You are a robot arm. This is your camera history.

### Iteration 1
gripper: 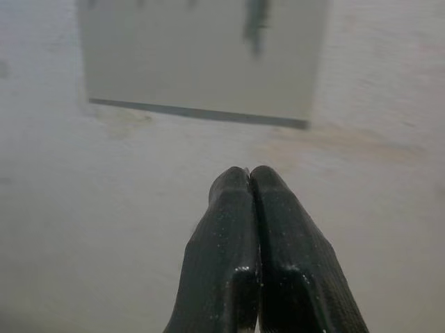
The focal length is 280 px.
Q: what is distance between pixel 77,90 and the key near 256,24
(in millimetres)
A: 260

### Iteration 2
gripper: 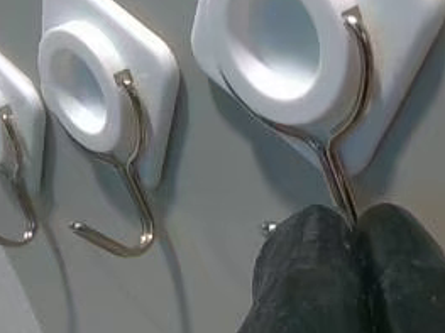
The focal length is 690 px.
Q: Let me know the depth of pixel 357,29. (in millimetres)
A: 102
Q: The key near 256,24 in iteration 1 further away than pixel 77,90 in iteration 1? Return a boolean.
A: False
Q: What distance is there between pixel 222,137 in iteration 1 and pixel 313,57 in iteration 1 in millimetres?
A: 139

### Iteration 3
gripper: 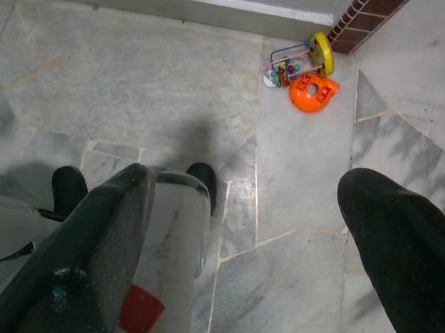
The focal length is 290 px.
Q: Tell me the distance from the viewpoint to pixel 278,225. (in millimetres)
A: 635
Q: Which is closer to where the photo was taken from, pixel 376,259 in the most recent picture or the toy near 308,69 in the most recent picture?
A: pixel 376,259 in the most recent picture
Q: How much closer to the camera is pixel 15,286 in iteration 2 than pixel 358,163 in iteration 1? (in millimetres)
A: 47
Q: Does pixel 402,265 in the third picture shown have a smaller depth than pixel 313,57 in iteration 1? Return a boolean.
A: True
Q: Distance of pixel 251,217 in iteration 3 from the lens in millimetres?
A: 635
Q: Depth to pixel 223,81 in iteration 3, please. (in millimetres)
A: 632
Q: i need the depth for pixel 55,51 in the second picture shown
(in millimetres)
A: 164
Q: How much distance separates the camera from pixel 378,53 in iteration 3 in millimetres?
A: 626
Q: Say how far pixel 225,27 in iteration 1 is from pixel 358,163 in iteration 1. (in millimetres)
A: 215
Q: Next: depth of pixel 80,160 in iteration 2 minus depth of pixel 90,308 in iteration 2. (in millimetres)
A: -37
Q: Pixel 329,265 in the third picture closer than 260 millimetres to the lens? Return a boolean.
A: False
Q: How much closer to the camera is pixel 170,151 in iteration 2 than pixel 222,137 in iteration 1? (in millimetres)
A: 198
